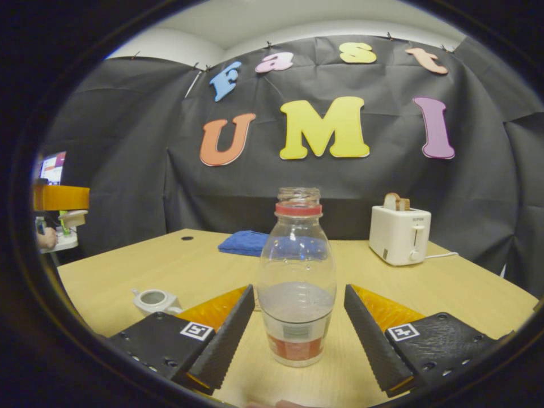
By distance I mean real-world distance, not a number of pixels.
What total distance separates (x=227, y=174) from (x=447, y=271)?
953mm

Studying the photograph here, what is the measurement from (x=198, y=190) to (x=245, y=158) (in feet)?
1.100

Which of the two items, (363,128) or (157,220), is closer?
(363,128)

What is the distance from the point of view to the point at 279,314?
0.104m

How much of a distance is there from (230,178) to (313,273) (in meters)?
0.806

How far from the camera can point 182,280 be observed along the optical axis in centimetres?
34.5

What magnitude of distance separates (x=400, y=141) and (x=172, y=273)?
33.67 inches

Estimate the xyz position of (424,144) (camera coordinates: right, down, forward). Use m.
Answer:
(0.535, -0.258, 0.456)

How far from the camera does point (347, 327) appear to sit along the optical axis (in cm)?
18.7

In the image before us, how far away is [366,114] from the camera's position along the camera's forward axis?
1.876 feet

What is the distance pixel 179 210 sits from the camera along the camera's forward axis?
3.442 ft

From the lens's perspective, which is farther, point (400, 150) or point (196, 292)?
point (400, 150)

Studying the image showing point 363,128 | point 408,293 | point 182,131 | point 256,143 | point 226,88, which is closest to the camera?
point 408,293

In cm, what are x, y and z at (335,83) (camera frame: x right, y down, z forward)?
(25.9, -64.4, 63.4)

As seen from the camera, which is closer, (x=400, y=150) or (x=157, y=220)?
(x=400, y=150)

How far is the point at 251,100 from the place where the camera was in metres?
0.841

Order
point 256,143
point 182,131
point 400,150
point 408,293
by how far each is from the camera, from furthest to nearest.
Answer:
point 182,131, point 256,143, point 400,150, point 408,293

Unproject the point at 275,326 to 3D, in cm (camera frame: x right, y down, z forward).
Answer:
(-0.2, 10.1, 10.6)

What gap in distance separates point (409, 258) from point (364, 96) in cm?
71.7

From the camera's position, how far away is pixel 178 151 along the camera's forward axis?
1051mm

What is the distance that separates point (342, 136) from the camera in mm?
626

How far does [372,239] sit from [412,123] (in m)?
0.529

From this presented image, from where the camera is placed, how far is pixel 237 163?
0.844 m
